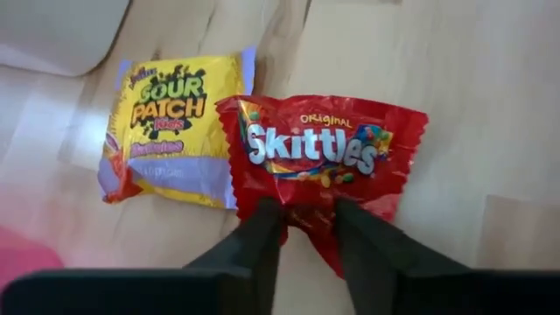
Need depth of the spot at pixel (x=431, y=85) from the camera.
11.9 cm.
If you measured straight from the spot at pixel (x=347, y=174) to the spot at pixel (x=73, y=89) with a ruler, what would you get?
17.9 cm.
How far away does the spot at pixel (x=268, y=194) sit from the point where this was shot?
10.2 cm.
Is the spot at pixel (x=346, y=260) more in the foreground than the spot at pixel (x=350, y=71)?
Yep.
Tell me if the spot at pixel (x=366, y=257) is beyond 4 cm from the camera.
Yep.
Roughly how far is the spot at pixel (x=350, y=71) from the spot at pixel (x=431, y=85) in the actual scene?
3.5 cm.
whether the spot at pixel (x=347, y=174) is farther from the viewer than the spot at pixel (x=73, y=89)
Nope.
